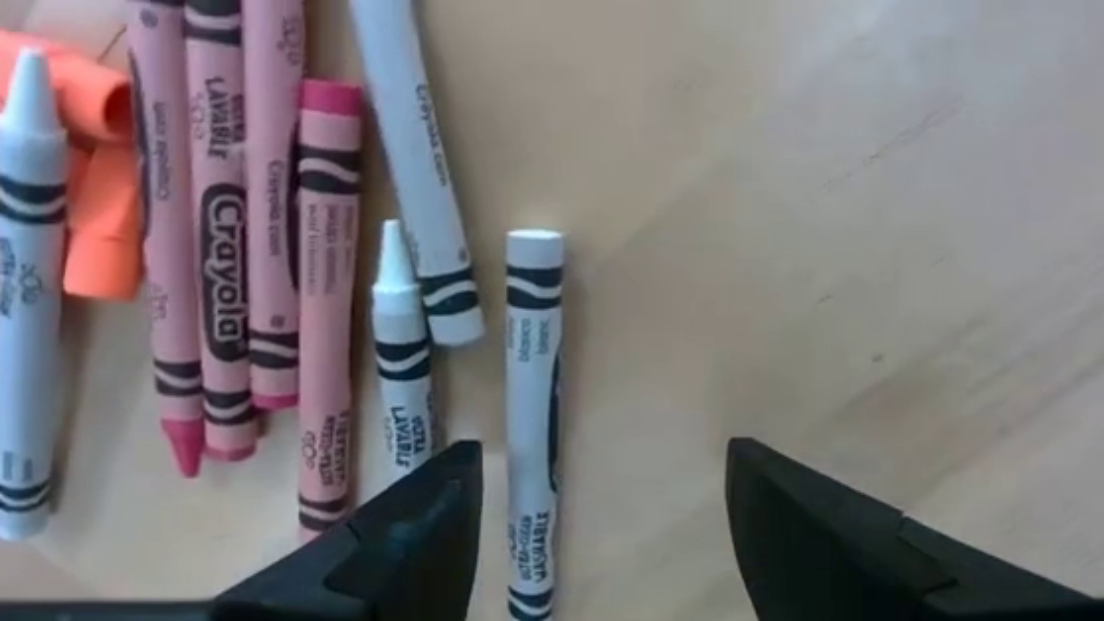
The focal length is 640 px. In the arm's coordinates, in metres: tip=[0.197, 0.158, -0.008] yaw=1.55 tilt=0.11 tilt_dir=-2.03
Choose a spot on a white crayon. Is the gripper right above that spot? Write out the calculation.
White crayon: at (537, 453)
Where the gripper would land: (609, 457)
Error right in the picture: about -0.012 m
Error up in the picture: about 0.004 m
Picture right, in the arm's axes = (cos(yaw), sin(yaw)) = (cos(1.55), sin(1.55)) = (0.021, 1.000)
Picture up, in the arm's axes = (-sin(yaw), cos(yaw)) = (-1.000, 0.021)
Move = error right * picture right + error up * picture up = -0.012 * (0.021, 1.000) + 0.004 * (-1.000, 0.021) = (-0.004, -0.012) m
Target = tip + move = (0.197, 0.158) + (-0.004, -0.012) = (0.193, 0.146) m
Distance to move = sqrt((-0.004)^2 + (-0.012)^2) = 0.013 m
Lined up (within 0.02 m)? 0.013 < 0.02, so yes
